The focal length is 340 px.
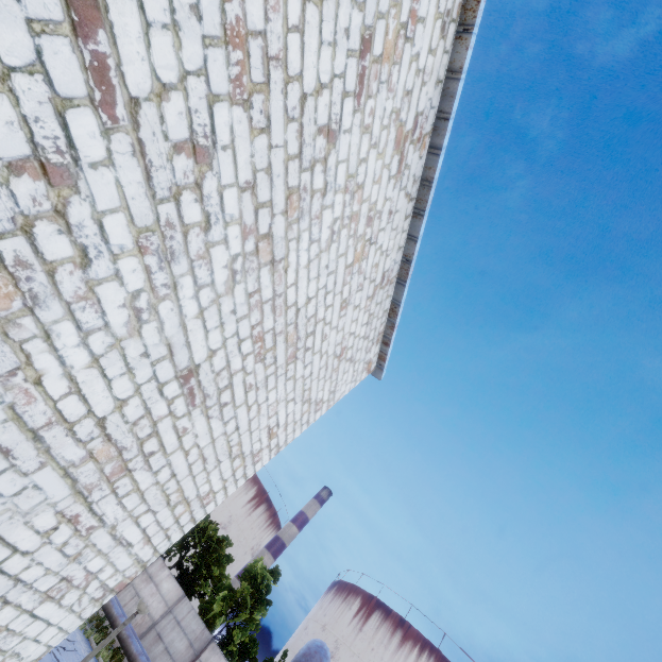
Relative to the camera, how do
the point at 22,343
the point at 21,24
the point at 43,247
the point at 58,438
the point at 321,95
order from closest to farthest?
1. the point at 21,24
2. the point at 43,247
3. the point at 22,343
4. the point at 58,438
5. the point at 321,95

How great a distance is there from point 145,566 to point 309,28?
343 inches

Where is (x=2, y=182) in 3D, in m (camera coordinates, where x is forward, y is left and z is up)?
(2.45, 2.39, 1.08)

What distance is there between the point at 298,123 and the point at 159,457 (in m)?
5.07

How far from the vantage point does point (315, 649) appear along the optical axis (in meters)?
6.27

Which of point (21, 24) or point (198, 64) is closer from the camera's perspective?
point (21, 24)

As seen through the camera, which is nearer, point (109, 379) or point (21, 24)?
point (21, 24)

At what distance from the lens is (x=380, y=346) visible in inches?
399

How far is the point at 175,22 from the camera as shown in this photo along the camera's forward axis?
9.11 ft

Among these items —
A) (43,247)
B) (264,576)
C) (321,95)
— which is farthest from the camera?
(264,576)

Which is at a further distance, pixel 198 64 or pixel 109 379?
pixel 109 379

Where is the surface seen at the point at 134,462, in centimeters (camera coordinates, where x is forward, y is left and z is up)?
(479, 279, -187)

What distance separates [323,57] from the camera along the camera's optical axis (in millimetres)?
3984

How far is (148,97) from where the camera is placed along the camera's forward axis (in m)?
2.87

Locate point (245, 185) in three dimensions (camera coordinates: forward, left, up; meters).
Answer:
(4.01, 1.01, 1.72)

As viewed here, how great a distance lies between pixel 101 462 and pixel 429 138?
25.1ft

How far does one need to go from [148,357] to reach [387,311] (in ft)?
21.1

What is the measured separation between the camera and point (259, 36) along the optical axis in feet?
10.9

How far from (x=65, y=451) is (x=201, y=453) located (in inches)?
90.6

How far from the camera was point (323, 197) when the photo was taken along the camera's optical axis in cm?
513

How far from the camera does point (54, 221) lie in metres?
2.79

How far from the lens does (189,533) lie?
2528 cm

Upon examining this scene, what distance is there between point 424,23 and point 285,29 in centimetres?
275
